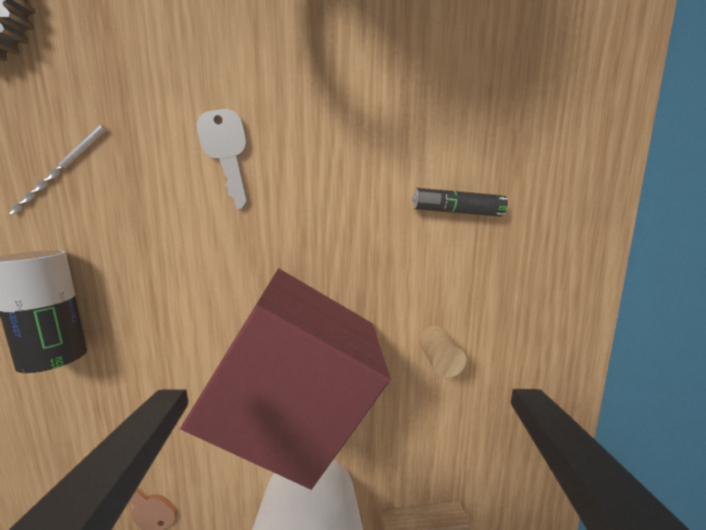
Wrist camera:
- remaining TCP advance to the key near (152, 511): 6 centimeters
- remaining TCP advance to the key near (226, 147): 8 centimeters
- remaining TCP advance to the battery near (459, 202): 8 centimeters
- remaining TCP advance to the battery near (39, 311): 5 centimeters
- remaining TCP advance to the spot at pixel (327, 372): 3 centimeters
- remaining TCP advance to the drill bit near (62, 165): 8 centimeters
